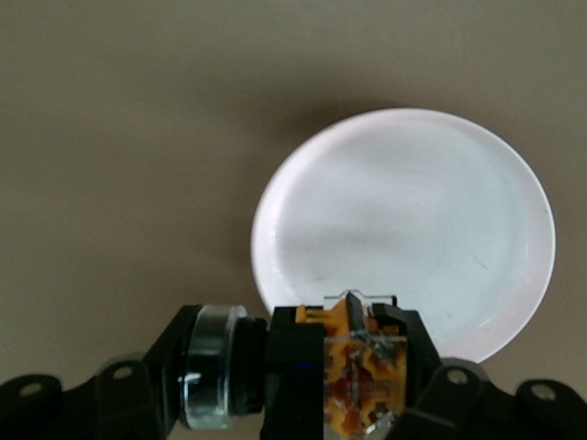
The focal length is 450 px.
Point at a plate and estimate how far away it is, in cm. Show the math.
Location: (413, 205)
Edge pixels: (267, 187), (553, 263)
Size in pixels = √((553 − 267)² + (263 − 187)²) = 296 px
Actual size ≈ 17.8 cm
Depth = focal length × actual size ÷ size in pixels = 450 × 17.8 ÷ 296 = 27.1 cm
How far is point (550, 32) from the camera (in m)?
0.252
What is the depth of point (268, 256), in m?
0.283
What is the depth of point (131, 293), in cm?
31.2
